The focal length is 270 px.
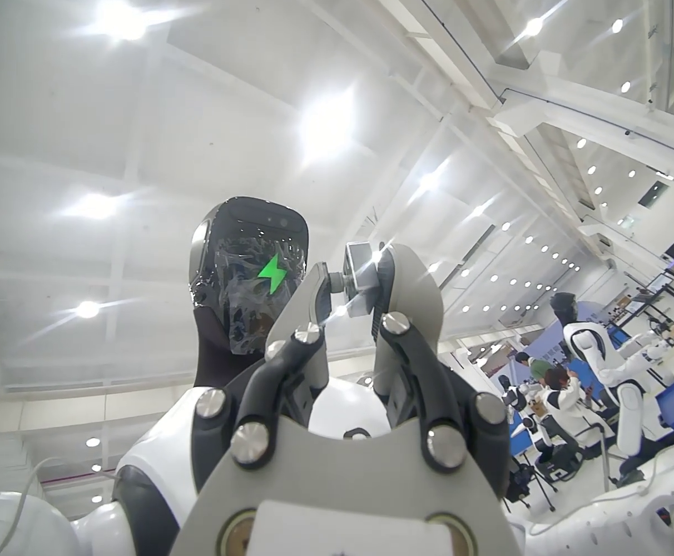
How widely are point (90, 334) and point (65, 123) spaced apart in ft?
7.839

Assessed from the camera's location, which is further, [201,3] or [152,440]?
[201,3]

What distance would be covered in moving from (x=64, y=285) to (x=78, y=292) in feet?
0.493

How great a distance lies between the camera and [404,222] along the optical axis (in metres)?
4.323

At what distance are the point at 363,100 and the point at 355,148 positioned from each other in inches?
22.69

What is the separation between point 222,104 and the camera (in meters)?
2.580

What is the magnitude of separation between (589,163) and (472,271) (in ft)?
10.219

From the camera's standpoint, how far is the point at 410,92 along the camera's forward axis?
3.355m

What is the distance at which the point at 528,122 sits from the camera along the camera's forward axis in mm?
3659

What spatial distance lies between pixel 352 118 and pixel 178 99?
1958 mm

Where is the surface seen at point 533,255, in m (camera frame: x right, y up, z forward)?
(4.923, 0.552, 6.362)

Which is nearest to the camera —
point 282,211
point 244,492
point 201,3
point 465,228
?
point 244,492

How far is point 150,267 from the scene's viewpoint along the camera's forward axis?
3102 millimetres

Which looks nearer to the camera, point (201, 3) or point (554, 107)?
point (201, 3)

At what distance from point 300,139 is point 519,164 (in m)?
4.342

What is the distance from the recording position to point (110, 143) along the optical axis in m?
2.319

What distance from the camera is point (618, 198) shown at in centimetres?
540.3

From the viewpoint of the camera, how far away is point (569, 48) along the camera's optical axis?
3401 millimetres

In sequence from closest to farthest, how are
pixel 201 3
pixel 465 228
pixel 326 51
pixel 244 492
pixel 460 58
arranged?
pixel 244 492, pixel 201 3, pixel 326 51, pixel 460 58, pixel 465 228

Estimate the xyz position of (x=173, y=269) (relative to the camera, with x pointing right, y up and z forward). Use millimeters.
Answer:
(-1993, 103, 3246)

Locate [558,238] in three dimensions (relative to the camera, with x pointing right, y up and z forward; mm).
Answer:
(5689, 992, 6456)

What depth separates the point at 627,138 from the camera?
3.271 meters
